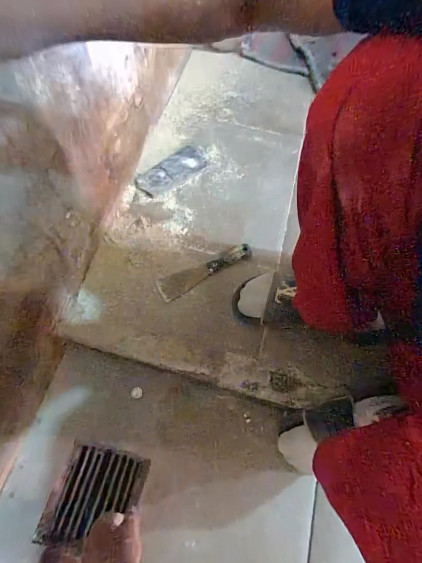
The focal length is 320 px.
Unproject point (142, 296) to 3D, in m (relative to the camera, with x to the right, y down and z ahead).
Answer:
(-0.133, 0.029, 0.617)

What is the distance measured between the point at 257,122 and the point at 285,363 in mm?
643

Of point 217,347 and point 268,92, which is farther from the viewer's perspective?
point 268,92

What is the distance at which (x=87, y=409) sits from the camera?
590mm

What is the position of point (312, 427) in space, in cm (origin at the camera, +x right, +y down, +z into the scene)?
(18.0, 25.8, 56.3)

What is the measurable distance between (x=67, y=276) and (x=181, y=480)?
410mm

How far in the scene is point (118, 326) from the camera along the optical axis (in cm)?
58.8

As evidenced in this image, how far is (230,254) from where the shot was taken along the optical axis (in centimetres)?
66.0

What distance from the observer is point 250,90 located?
0.91m

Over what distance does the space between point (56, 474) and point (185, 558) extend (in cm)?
25.8

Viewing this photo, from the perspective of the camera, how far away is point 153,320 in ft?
1.96

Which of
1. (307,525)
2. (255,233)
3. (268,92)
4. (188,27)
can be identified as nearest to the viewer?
(188,27)

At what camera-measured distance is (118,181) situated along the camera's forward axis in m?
0.66

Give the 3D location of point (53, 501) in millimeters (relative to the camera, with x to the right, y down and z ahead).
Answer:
(-267, 372, 540)

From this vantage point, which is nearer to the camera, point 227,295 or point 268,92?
point 227,295

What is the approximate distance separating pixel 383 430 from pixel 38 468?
556mm

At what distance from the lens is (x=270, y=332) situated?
0.58 metres

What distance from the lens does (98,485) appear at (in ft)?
1.79

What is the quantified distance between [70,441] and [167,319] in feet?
0.92

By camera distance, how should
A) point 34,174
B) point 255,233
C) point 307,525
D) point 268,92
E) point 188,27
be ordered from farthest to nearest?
point 268,92 → point 255,233 → point 307,525 → point 34,174 → point 188,27

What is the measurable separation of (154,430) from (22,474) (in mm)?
230

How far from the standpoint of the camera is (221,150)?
0.80 m

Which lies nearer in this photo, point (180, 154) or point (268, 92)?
point (180, 154)
